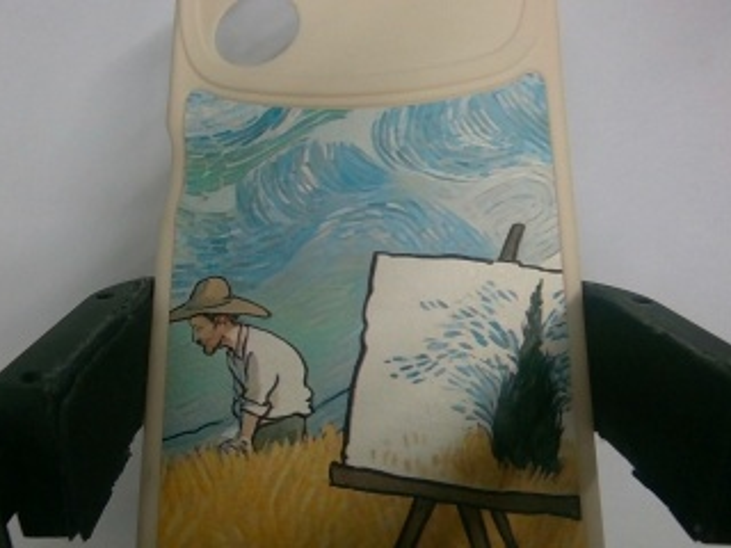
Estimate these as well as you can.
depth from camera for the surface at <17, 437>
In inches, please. 2.2 inches.
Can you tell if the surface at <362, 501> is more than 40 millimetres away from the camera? yes
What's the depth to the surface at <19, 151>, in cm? 14.1 centimetres.
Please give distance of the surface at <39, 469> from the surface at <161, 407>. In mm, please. The distance is about 19 millimetres.
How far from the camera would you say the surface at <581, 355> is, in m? It's roughly 0.083 metres from the lens.
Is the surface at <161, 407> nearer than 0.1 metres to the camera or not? yes
